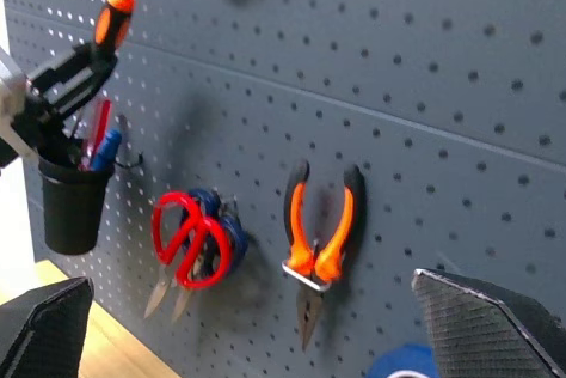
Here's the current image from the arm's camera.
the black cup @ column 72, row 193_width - 61 mm
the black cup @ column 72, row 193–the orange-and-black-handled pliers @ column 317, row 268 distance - 263 mm
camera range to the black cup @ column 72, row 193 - 482 mm
